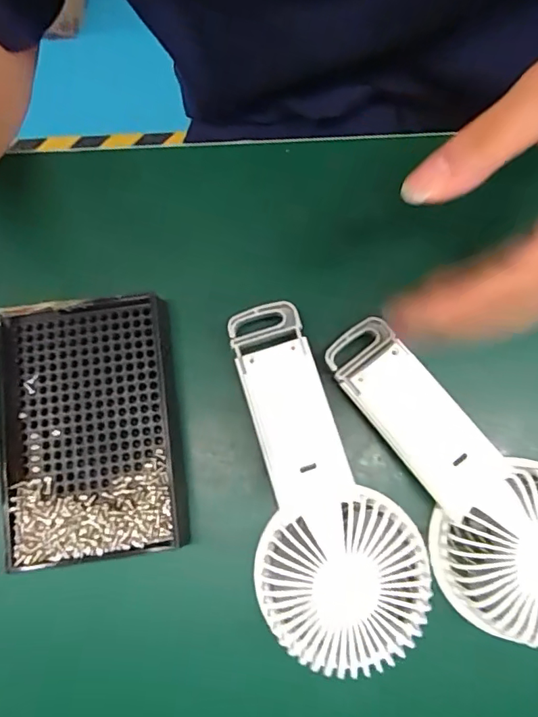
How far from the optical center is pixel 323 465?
24.8cm

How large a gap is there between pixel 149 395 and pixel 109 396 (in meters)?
0.022

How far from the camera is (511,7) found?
25.5 centimetres

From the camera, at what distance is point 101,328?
289 mm

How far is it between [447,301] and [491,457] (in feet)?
0.304

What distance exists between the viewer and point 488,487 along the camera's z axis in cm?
23.7

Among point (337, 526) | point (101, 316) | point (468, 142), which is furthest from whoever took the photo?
point (101, 316)

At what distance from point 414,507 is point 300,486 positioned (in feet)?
0.227

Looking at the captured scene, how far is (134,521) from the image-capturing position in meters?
0.262

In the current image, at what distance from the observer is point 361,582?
227 millimetres

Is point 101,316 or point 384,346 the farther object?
point 101,316

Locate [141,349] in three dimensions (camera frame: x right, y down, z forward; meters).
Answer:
(-0.071, -0.004, 0.285)

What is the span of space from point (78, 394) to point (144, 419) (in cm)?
4.0

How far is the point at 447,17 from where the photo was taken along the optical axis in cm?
27.1

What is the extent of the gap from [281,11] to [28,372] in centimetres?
24.6

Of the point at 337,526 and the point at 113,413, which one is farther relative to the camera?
the point at 113,413

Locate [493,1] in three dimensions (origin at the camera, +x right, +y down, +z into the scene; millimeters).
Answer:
(115, -182, 255)

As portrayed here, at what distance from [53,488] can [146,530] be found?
0.184 feet

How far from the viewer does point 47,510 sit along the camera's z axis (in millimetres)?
267

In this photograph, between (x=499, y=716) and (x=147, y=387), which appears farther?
(x=499, y=716)

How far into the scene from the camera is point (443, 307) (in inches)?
7.93

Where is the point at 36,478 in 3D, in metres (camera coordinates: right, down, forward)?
(-0.123, 0.064, 0.273)

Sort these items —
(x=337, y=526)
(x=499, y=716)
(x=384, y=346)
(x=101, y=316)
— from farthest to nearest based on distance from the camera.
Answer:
(x=499, y=716)
(x=101, y=316)
(x=384, y=346)
(x=337, y=526)
